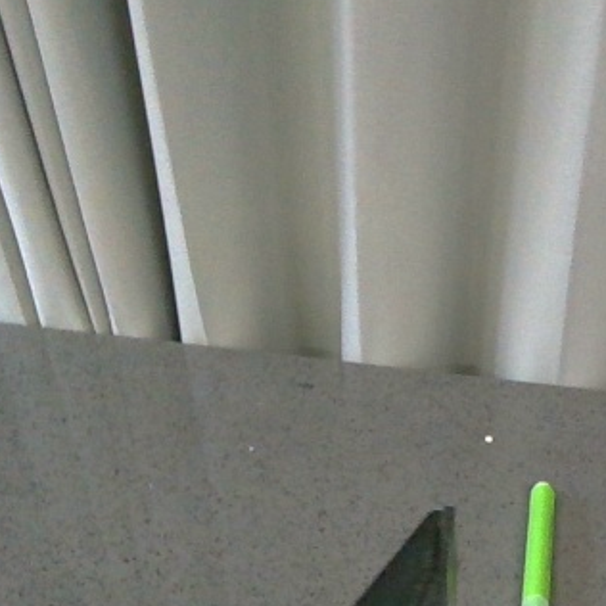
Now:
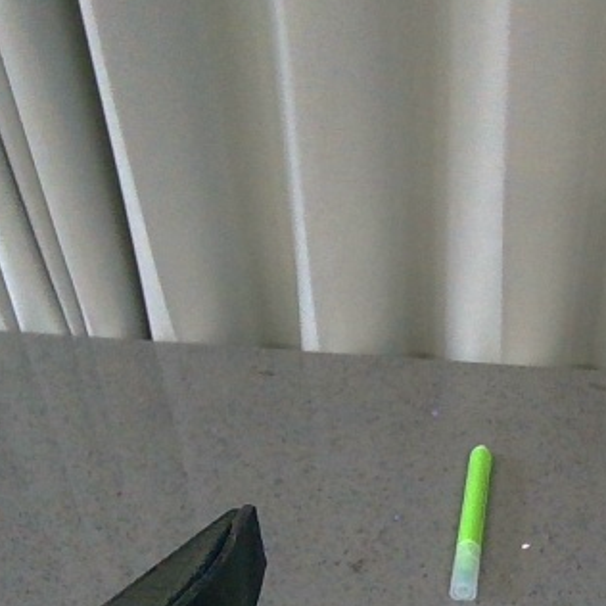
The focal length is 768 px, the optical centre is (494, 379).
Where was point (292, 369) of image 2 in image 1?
[333, 381]
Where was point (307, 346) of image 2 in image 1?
[348, 356]
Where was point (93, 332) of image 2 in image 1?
[118, 331]
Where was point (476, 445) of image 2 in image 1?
[537, 481]
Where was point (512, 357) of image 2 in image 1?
[570, 378]
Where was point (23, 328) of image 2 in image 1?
[44, 323]
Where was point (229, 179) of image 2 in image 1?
[274, 174]
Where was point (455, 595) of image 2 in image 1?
out of view
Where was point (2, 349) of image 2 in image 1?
[21, 346]
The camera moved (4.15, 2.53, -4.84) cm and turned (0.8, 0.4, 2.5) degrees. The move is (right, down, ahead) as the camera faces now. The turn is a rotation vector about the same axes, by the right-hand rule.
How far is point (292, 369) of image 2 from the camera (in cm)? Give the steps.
In image 1: (333, 381)
Lens distortion: small
With the camera's turn undone = (333, 381) rotated by (-0.8, -0.4, -2.5) degrees = (328, 399)
Parallax in x = 328 − 292 = 36 px
Pixels from centre = 328 − 494 = -166 px
Depth = (focal length × move right − pixels from centre × move ahead) / parallax = (768 × 4.15 − (-166) × (-4.84)) / 36 = (3187.2 − 803.44) / 36 = 2383.76 / 36 = 66.2 cm
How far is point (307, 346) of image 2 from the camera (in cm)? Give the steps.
In image 1: (348, 356)
Lens distortion: small
With the camera's turn undone = (348, 356) rotated by (-0.8, -0.4, -2.5) degrees = (342, 373)
Parallax in x = 342 − 307 = 35 px
Pixels from centre = 342 − 494 = -152 px
Depth = (focal length × move right − pixels from centre × move ahead) / parallax = (768 × 4.15 − (-152) × (-4.84)) / 35 = (3187.2 − 735.68) / 35 = 2451.52 / 35 = 70.0 cm
